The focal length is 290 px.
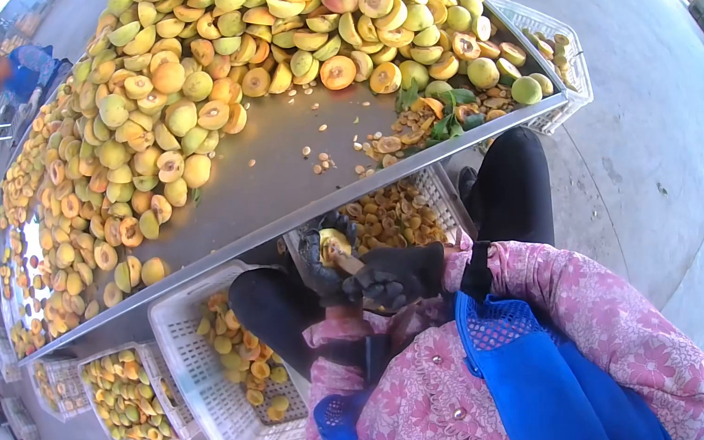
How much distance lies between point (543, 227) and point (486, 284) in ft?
0.641

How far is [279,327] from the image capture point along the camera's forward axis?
39.4 cm

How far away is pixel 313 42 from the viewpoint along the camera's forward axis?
422 millimetres

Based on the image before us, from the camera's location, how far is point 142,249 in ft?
1.639

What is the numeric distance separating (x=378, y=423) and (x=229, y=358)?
694mm

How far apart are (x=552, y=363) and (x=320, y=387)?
30.0cm

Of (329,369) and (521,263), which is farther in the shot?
(329,369)

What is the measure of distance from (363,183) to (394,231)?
12.53 inches

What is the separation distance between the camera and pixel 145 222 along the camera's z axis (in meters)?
0.464

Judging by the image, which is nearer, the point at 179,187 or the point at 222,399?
the point at 179,187

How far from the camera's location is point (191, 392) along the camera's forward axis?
1.884 ft

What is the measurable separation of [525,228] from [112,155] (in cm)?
75.1

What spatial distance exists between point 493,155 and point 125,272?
748mm

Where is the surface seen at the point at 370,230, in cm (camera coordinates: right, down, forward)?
(4.6, 2.7, 73.2)

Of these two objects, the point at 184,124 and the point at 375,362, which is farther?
the point at 184,124

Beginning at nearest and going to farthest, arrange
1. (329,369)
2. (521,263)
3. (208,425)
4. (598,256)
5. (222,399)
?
(521,263)
(329,369)
(208,425)
(222,399)
(598,256)

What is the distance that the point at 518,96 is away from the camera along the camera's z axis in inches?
15.95

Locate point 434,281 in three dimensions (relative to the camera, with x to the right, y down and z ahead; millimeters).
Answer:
(102, 76, 337)

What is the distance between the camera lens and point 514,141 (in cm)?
40.8

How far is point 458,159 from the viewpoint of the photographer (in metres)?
0.846

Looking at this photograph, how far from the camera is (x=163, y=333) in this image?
60.8 cm

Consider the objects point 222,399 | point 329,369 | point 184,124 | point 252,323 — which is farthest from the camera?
point 222,399

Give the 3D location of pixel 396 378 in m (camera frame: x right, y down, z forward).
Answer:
(0.048, 0.169, 0.271)
